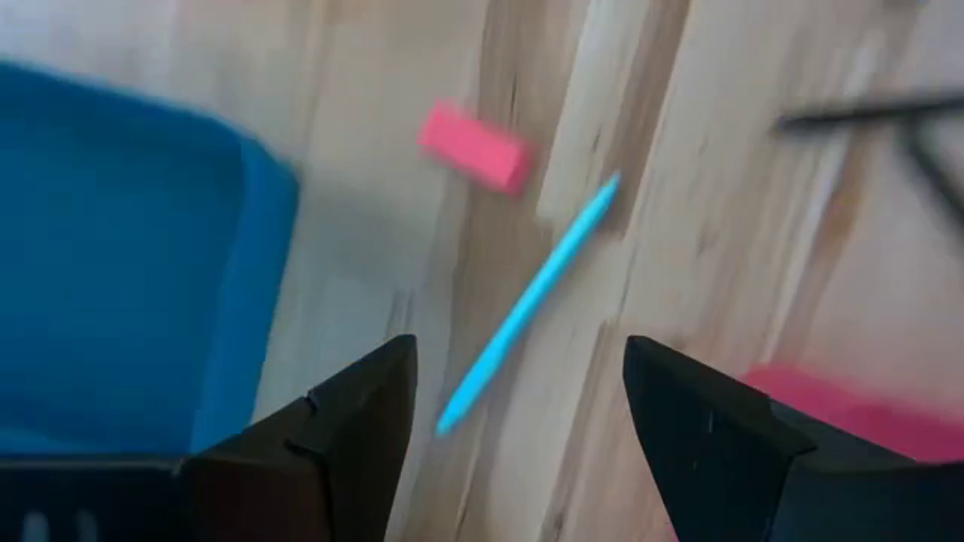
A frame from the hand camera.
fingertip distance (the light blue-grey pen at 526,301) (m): 0.12
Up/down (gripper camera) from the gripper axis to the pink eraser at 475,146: up
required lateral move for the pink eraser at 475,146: left
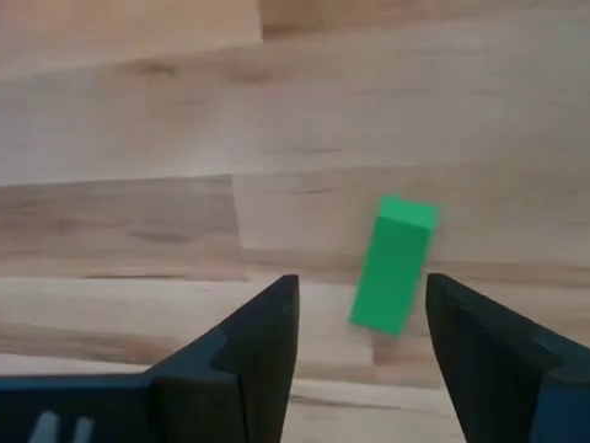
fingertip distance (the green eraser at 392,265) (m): 0.03
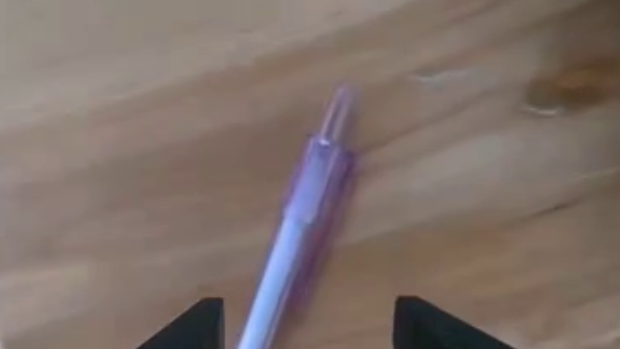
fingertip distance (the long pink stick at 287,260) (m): 0.04
